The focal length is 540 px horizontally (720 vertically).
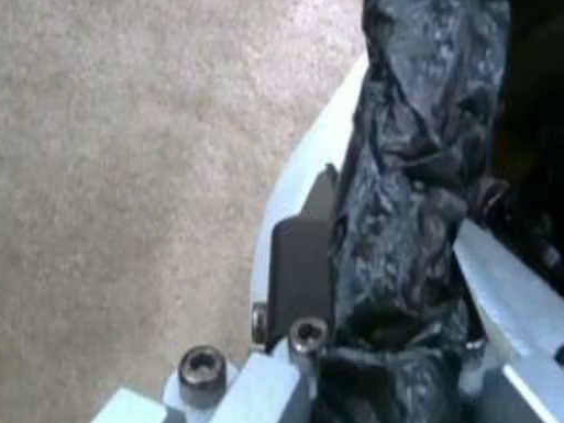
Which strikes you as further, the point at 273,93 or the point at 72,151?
the point at 273,93

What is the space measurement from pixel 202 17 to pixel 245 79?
0.071 m

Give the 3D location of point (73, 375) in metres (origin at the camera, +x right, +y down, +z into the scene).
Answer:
(-0.166, 0.098, 0.433)

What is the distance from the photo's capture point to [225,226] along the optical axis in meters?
0.510

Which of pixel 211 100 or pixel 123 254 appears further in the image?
pixel 211 100

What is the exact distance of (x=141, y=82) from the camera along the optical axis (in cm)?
53.3

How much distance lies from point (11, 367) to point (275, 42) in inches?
14.01

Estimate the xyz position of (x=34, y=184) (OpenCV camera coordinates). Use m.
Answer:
(-0.214, -0.018, 0.473)

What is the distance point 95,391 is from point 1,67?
0.243 metres

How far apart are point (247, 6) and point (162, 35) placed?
0.341 feet

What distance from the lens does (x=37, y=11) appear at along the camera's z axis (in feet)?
1.729

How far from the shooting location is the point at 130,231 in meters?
0.483

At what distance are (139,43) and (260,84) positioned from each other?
0.127m

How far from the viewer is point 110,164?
0.498 metres

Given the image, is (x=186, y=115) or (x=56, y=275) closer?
(x=56, y=275)

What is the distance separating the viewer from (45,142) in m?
0.487

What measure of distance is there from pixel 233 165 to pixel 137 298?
0.136 meters

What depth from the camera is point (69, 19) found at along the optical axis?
53.4 cm

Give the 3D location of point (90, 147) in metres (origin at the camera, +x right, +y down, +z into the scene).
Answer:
(-0.175, -0.044, 0.497)

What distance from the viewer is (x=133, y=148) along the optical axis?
509 millimetres

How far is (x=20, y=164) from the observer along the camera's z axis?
47.5cm
